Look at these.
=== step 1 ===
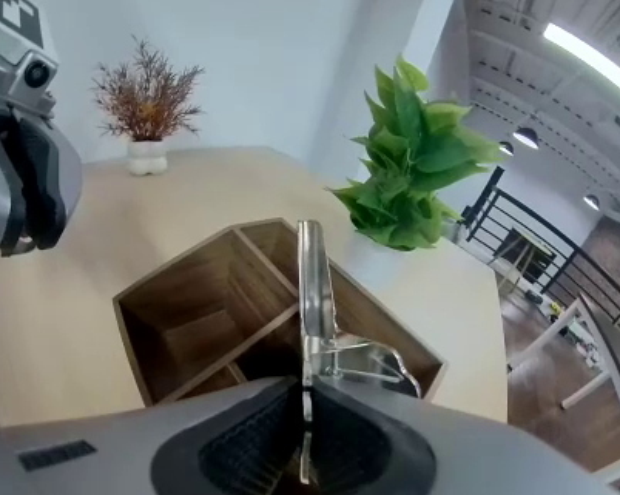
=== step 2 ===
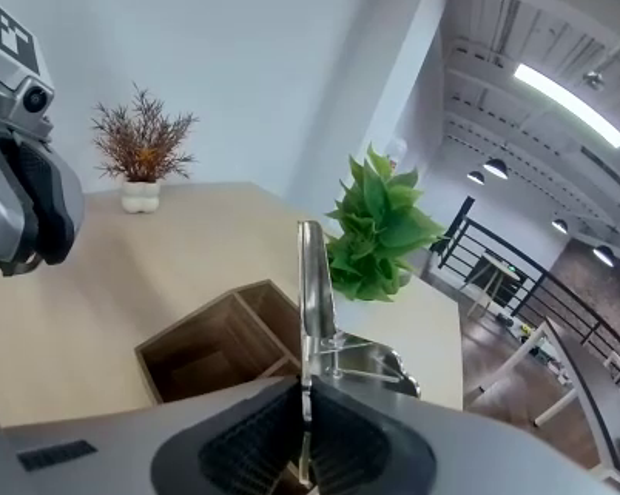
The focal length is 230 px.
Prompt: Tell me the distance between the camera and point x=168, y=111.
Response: About 23.7 inches

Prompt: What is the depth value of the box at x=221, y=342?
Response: About 10.4 inches

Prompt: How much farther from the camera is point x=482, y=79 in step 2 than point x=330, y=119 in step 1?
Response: 40.5 inches

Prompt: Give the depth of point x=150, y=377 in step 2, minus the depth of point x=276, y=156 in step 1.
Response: -28.3 inches

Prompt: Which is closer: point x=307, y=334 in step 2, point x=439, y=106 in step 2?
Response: Point x=307, y=334 in step 2

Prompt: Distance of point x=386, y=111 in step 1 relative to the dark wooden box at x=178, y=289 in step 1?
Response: About 10.6 inches

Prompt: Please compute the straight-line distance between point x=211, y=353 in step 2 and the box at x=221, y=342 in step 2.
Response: About 0.8 inches

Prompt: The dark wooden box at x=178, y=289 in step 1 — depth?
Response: About 7.2 inches

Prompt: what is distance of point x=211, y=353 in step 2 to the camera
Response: About 10.4 inches

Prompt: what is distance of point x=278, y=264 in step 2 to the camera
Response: About 21.0 inches

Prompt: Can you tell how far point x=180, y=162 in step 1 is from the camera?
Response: About 22.9 inches

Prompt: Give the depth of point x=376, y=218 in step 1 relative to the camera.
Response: About 11.0 inches

